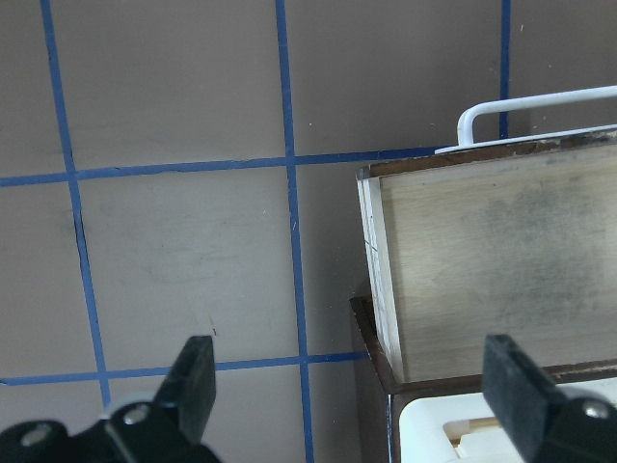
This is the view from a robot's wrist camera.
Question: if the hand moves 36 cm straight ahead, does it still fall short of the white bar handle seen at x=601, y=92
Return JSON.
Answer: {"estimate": false}

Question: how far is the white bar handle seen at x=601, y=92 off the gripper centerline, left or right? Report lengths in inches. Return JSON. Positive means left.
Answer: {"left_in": -8.1}

